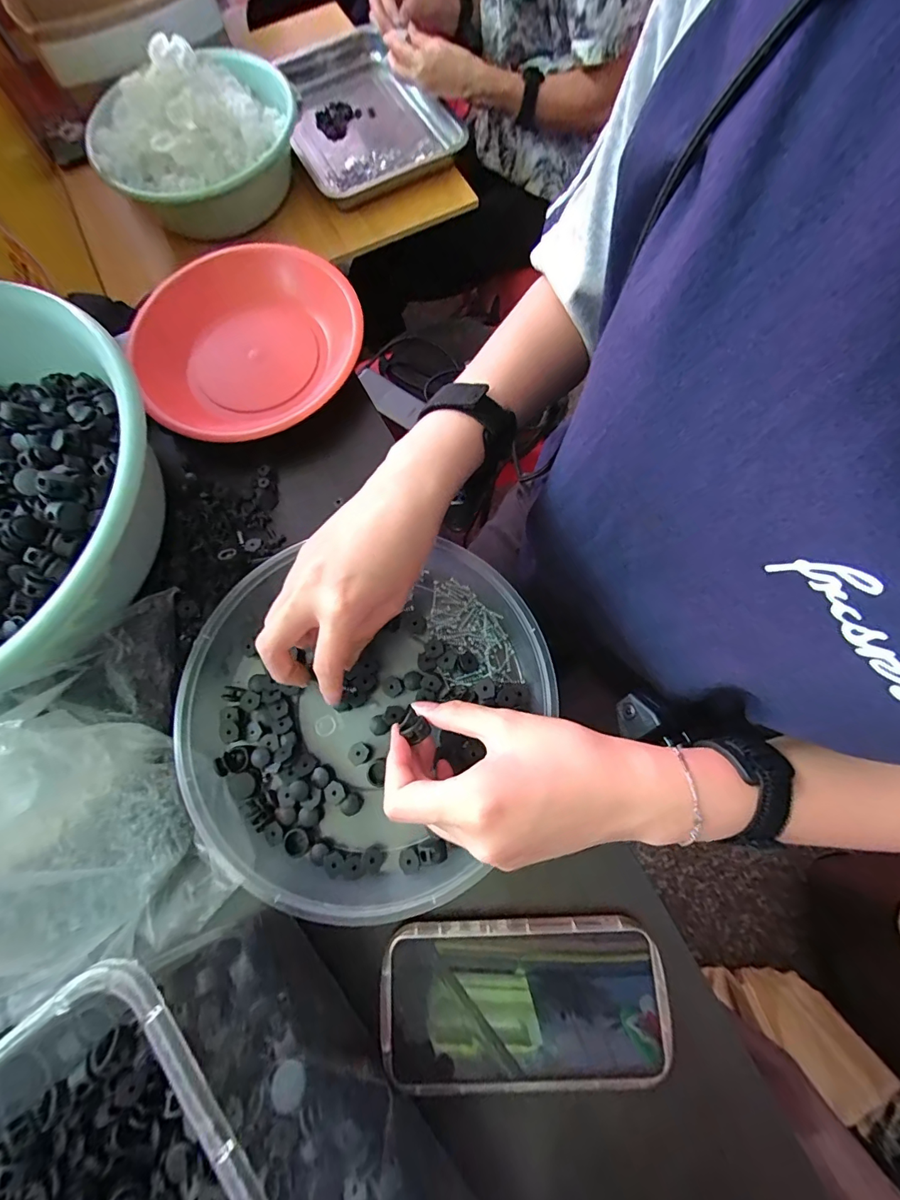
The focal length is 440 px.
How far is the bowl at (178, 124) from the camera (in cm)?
68.2
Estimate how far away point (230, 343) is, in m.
0.363
